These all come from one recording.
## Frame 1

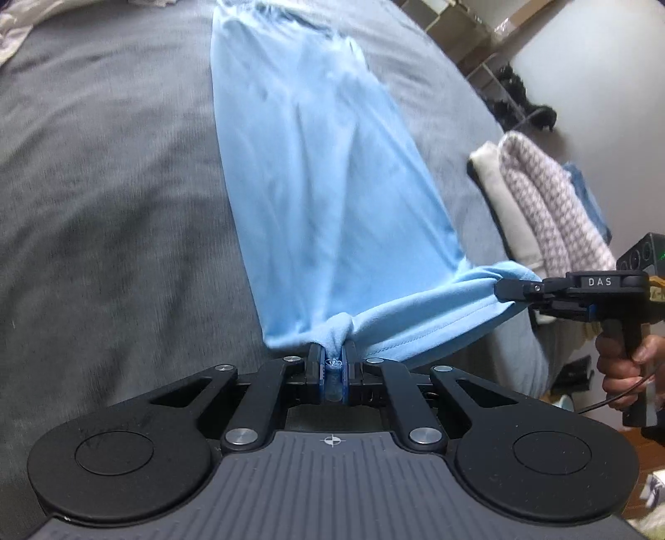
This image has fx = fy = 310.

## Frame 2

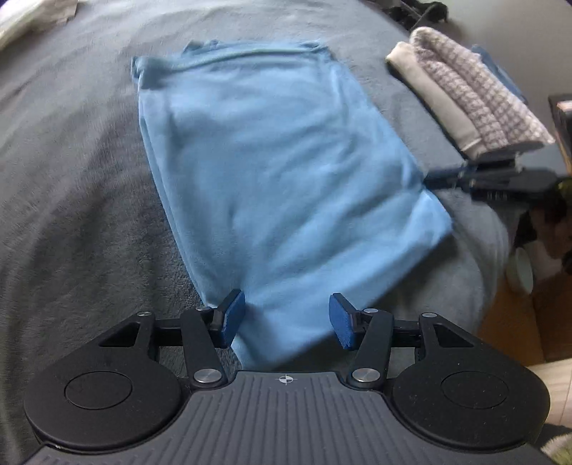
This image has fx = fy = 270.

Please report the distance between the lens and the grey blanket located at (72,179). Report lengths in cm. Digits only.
15
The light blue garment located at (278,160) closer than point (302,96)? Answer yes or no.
yes
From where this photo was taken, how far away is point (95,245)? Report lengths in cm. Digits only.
14
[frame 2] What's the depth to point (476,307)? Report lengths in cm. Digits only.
25
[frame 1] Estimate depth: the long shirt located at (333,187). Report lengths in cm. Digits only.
28
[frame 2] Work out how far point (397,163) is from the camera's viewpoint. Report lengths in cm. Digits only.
23
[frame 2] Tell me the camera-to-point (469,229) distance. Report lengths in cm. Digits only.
28
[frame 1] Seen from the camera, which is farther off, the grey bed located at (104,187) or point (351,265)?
point (351,265)
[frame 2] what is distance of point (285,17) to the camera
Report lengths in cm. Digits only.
33
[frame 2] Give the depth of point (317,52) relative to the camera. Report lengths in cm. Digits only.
29
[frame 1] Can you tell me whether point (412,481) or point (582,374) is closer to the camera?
point (412,481)
